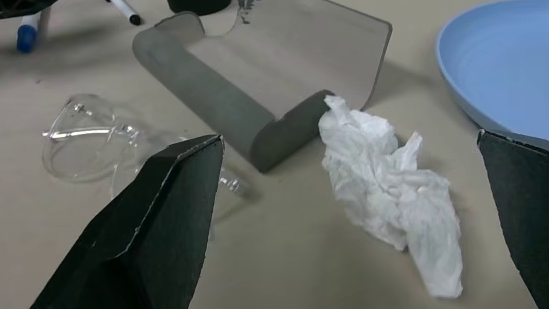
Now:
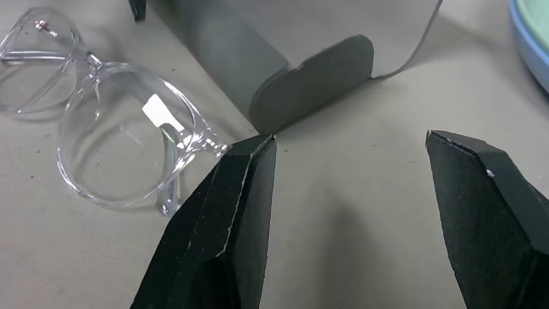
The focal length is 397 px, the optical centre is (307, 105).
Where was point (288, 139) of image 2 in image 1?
[280, 173]
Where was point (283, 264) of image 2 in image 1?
[288, 259]
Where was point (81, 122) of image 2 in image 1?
[122, 178]
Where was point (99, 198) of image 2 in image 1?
hidden
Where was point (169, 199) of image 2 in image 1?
hidden
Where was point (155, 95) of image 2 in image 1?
hidden
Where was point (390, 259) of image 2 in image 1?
[363, 247]
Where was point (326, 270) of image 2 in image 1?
[318, 259]
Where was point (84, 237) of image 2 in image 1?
hidden
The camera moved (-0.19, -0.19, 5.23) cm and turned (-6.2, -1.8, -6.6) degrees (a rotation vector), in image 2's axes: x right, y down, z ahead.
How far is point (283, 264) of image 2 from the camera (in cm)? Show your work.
Same point in image 1: (288, 259)
Lens distortion: small
Corrected for the turn = (288, 259) rotated by (6.2, 1.8, 6.6) degrees = (286, 209)
Disparity in y = 209 - 264 = -55 px
Pixels from centre = 209 - 105 = 104 px
Depth = (focal length * move down - pixels from centre * move ahead) / disparity = (397 * (-0.19) - 104 * 5.23) / (-55) = (-75.43 - 543.92) / (-55) = -619.35 / (-55) = 11.3 cm
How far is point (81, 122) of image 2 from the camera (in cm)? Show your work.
Same point in image 1: (122, 178)
Lens distortion: small
Corrected for the turn = (122, 178) rotated by (6.2, 1.8, 6.6) degrees = (134, 113)
Disparity in x = 134 - 81 = 53 px
Pixels from centre = 134 - 307 = -173 px
Depth = (focal length * move right - pixels from centre * move ahead) / disparity = (397 * (-0.19) - (-173) * 5.23) / 53 = (-75.43 - (-904.79)) / 53 = 829.36 / 53 = 15.6 cm
